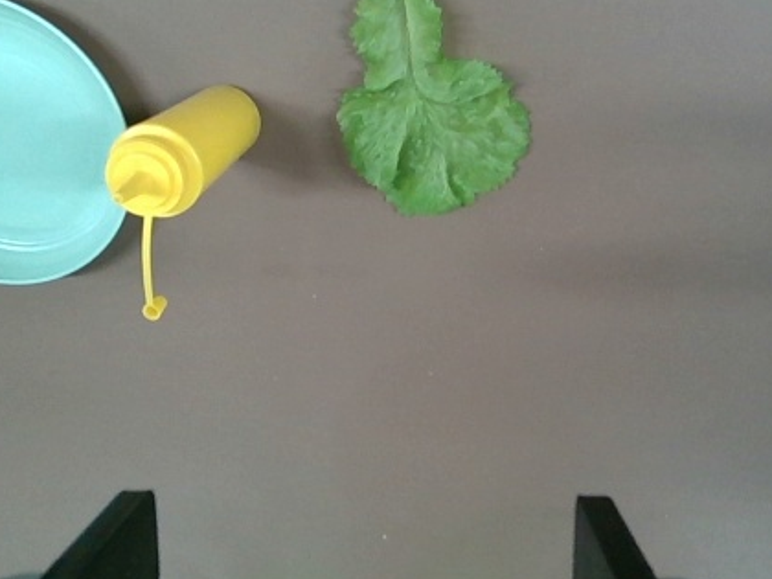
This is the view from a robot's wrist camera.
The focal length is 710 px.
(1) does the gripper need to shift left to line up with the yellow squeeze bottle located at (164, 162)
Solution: yes
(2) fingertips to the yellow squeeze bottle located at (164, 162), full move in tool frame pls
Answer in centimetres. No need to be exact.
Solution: left by 11cm, then up by 8cm, then forward by 18cm
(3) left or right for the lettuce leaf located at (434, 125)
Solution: right
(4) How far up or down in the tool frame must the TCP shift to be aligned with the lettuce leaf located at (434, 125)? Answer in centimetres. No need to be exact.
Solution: up by 11cm
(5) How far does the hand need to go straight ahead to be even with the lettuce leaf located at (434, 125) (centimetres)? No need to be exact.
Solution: 31cm
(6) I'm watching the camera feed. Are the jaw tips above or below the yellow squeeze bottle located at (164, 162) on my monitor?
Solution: below
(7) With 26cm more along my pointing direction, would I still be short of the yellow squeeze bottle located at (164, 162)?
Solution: no
